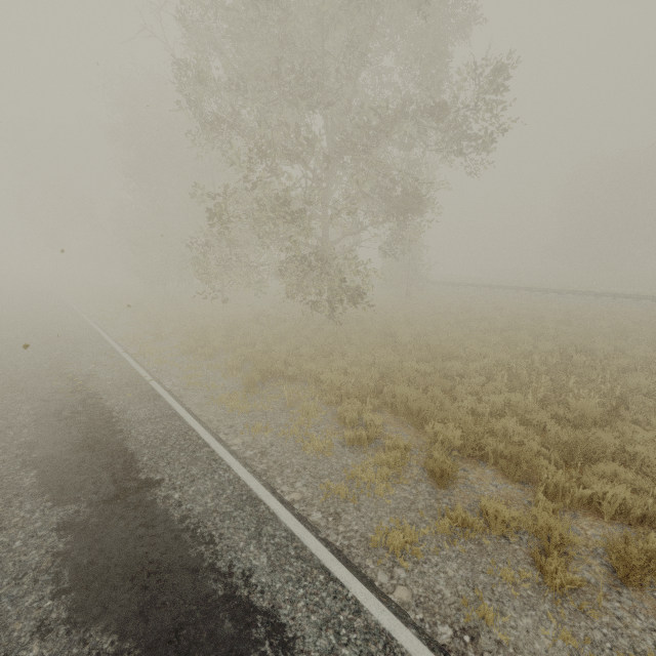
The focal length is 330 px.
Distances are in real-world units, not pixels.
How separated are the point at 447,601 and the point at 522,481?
2817 mm

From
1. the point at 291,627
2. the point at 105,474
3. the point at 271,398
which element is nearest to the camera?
the point at 291,627

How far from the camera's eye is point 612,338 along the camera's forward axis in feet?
44.2

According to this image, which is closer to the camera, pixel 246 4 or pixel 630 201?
pixel 246 4

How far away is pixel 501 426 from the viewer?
21.6 feet

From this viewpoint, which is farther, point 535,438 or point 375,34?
point 375,34

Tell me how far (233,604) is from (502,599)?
293cm

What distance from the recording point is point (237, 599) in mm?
3426

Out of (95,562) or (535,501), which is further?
(535,501)

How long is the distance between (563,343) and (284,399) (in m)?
11.1

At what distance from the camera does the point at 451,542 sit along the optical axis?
4.32 m

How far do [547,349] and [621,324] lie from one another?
6.07 m

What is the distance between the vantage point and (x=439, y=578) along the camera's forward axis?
3.87 metres

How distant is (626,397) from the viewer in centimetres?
812

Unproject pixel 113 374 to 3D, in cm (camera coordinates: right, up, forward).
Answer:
(-629, -137, 960)

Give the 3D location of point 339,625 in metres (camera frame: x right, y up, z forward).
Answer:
(0.12, -2.92, 3.22)

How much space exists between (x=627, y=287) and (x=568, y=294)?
17427 millimetres

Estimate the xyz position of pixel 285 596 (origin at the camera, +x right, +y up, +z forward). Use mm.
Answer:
(-451, -2841, 3477)

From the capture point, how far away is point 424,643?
10.2ft

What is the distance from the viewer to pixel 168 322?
1691 cm

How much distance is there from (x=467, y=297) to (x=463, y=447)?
1988 cm

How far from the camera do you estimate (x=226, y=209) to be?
1020cm

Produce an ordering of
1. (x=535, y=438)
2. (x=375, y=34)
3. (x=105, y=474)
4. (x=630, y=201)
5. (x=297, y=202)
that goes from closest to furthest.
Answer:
(x=105, y=474) → (x=535, y=438) → (x=375, y=34) → (x=297, y=202) → (x=630, y=201)
